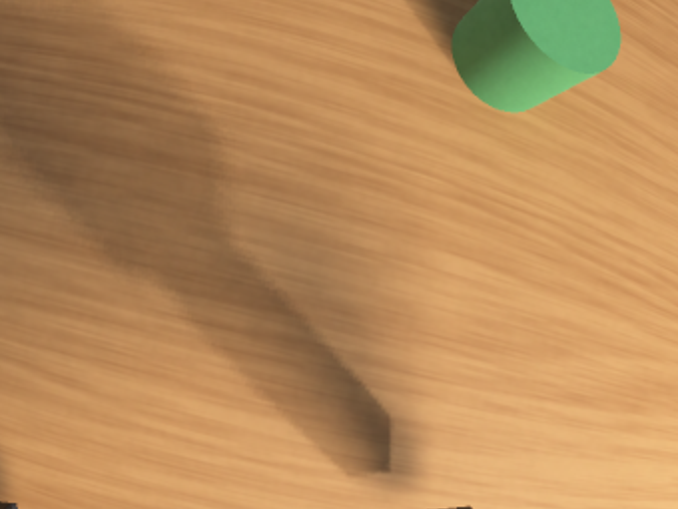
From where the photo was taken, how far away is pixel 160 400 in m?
0.106

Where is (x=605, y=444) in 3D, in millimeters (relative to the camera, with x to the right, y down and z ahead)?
(78, 51, 128)

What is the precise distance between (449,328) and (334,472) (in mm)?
43

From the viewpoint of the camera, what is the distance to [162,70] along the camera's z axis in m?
0.108

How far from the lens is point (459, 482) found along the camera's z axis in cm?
11.9

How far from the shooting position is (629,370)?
13.0cm

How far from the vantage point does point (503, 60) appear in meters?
0.104

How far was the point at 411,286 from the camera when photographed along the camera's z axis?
118mm

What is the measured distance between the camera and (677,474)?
135 mm

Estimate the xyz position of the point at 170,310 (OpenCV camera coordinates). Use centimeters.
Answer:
(-3.6, 1.2, 10.7)

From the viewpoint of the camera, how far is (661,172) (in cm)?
13.4
